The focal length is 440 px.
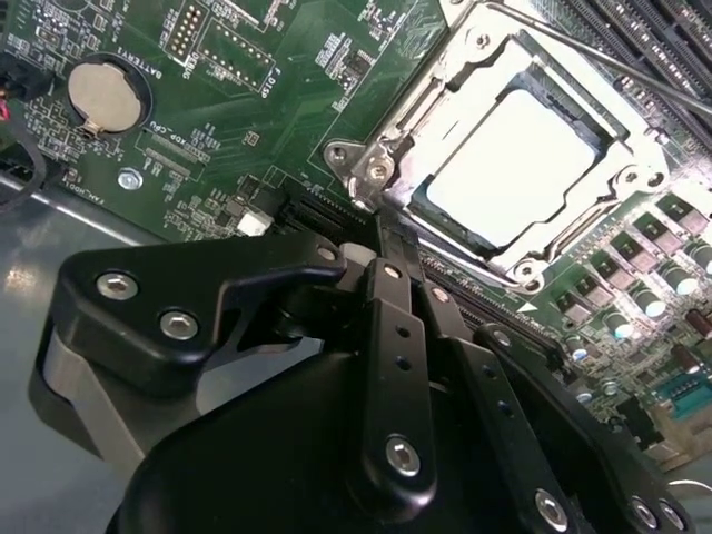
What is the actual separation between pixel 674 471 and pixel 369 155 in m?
0.209

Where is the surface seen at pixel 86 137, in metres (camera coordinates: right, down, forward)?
(-0.081, -0.038, 0.132)

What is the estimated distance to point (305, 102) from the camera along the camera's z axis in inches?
5.34

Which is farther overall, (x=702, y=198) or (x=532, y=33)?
(x=702, y=198)

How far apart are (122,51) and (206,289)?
0.087 m

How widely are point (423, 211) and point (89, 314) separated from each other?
0.110m

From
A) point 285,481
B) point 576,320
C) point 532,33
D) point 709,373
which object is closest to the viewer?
point 285,481

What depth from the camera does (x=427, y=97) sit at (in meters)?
0.130

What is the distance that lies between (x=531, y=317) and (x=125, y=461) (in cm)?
16.6

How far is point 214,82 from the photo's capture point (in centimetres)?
13.1

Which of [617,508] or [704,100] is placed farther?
[704,100]

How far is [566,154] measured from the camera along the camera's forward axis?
0.139 m

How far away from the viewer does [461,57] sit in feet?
0.407

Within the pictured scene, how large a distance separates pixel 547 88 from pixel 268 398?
0.119m

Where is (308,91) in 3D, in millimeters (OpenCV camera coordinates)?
(-14, -52, 134)

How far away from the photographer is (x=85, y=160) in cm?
14.4

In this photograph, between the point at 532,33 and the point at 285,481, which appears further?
the point at 532,33

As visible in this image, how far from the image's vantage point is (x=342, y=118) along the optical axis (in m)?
0.139

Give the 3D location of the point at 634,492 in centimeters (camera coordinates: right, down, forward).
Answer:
(5.3, 4.3, 8.2)

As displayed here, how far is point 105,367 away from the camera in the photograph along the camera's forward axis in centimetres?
7.1

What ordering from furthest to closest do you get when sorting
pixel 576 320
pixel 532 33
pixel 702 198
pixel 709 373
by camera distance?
pixel 709 373
pixel 576 320
pixel 702 198
pixel 532 33

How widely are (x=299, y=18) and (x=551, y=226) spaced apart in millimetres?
107

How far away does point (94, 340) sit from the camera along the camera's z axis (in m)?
0.070
